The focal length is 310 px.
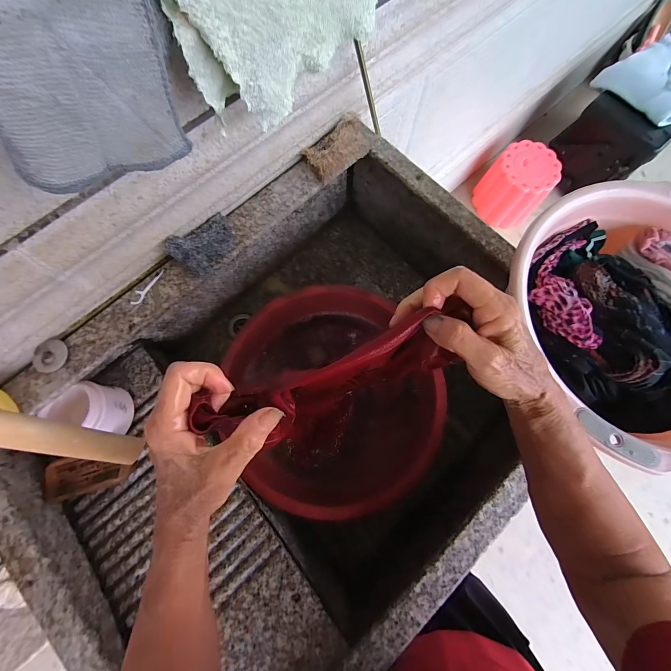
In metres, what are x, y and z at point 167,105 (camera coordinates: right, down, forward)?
(-0.141, -0.194, 0.261)

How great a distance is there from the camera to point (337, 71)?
42.8 centimetres

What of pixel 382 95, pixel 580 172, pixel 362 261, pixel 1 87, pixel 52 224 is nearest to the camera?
pixel 1 87

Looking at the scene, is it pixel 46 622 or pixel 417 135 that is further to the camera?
pixel 417 135

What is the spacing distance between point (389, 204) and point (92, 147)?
0.484 metres

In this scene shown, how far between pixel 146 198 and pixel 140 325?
0.187m

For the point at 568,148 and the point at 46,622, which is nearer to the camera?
the point at 46,622

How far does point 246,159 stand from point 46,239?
26.3 centimetres

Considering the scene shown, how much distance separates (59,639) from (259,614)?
0.741 ft

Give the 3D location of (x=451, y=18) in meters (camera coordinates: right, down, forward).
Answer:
(0.195, -0.530, 0.517)

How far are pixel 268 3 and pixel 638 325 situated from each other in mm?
476

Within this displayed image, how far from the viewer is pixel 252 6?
255 millimetres

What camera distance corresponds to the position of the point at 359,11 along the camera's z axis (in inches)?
12.53

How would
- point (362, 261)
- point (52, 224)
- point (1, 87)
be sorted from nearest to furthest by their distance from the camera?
point (1, 87) < point (52, 224) < point (362, 261)

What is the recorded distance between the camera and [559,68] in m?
1.066

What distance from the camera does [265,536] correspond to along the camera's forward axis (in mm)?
434

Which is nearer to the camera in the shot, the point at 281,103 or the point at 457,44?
the point at 281,103

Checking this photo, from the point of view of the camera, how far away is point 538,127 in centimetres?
134.7

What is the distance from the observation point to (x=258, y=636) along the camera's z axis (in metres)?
0.393

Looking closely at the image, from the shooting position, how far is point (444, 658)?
36.2cm

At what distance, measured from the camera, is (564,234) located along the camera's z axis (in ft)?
1.304

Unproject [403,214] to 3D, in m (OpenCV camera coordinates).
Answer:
(0.132, -0.234, 0.601)

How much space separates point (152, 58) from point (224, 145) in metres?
0.165
